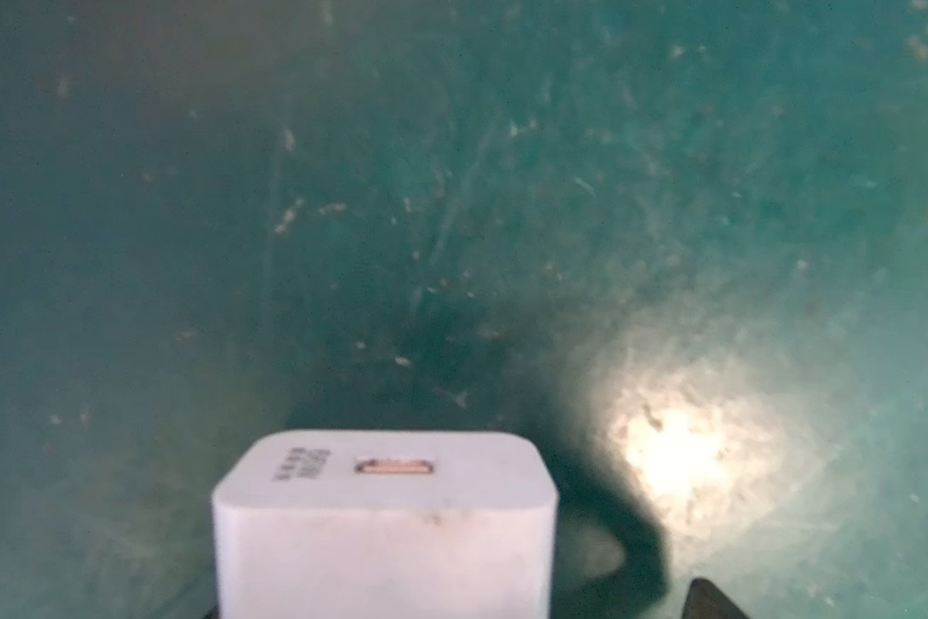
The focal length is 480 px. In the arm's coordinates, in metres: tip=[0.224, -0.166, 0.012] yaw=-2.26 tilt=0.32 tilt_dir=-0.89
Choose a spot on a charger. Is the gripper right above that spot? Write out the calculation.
Charger: at (352, 602)
Where the gripper would land: (470, 576)
Error right in the image ≈ -0.017 m
Error up in the image ≈ 0.019 m, after correcting for the viewing angle (in raw pixels, the point is below the landing spot)
Image right, in the arm's axes = (cos(yaw), sin(yaw)) = (cos(-2.26), sin(-2.26)) = (-0.636, -0.772)
Image up, in the arm's axes = (-sin(yaw), cos(yaw)) = (0.772, -0.636)
Move = error right · image right + error up · image up = -0.017 · (-0.636, -0.772) + 0.019 · (0.772, -0.636) = (0.025, 0.001) m
New position = tip + move = (0.224, -0.166) + (0.025, 0.001) = (0.249, -0.165) m
Distance to move = √(0.025² + 0.001²) = 0.025 m
Lined up (within 0.02 m)? 0.025 ≥ 0.02, so no
